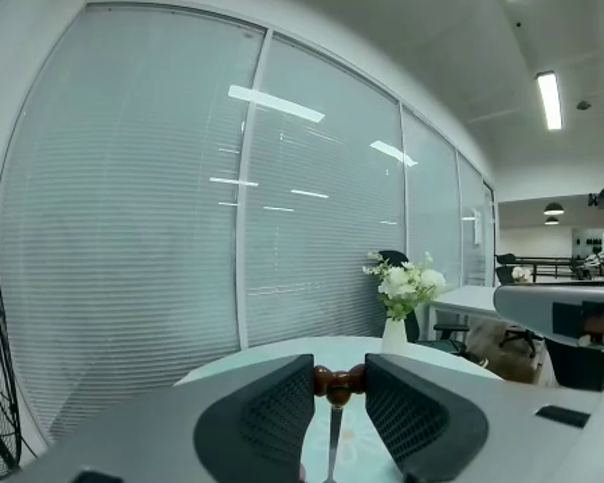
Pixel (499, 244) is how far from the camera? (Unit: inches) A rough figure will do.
116 in.

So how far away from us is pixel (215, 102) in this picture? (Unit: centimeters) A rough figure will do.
79 cm.

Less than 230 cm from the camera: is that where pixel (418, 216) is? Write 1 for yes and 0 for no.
1

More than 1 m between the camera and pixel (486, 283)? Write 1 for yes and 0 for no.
1

